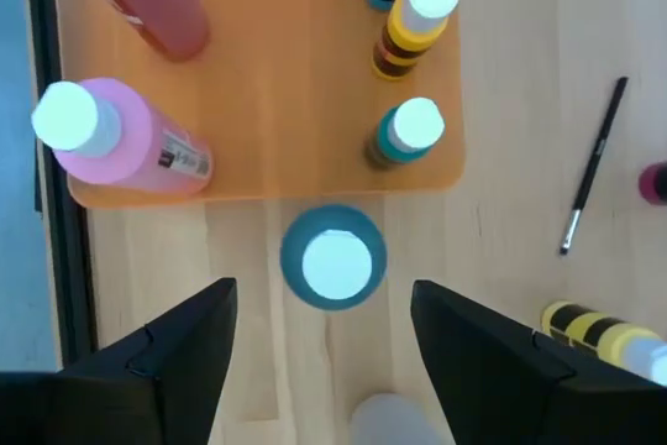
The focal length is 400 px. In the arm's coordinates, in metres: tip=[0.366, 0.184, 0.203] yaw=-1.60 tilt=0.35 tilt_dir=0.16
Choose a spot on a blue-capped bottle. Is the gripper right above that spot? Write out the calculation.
Blue-capped bottle: at (334, 257)
Spot straight below the gripper: (321, 275)
Gap right in the image ~ 0.005 m
Gap up in the image ~ 0.006 m
Image right, in the arm's axes = (cos(yaw), sin(yaw)) = (cos(-1.60), sin(-1.60)) = (-0.029, -1.000)
Image up, in the arm's axes = (-sin(yaw), cos(yaw)) = (1.000, -0.029)
Move = gap right * image right + gap up * image up = 0.005 * (-0.029, -1.000) + 0.006 * (1.000, -0.029) = (0.006, -0.005) m
Goal = tip + move = (0.366, 0.184) + (0.006, -0.005) = (0.372, 0.179) m
Length of the move = sqrt(0.006**2 + (-0.005)**2) = 0.008 m
Lined up (within 0.02 m)? 0.008 < 0.02, so yes
